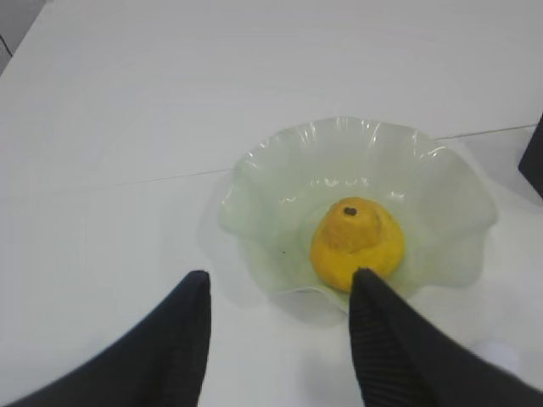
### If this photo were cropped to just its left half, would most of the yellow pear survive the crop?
no

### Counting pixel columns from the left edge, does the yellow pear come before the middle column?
no

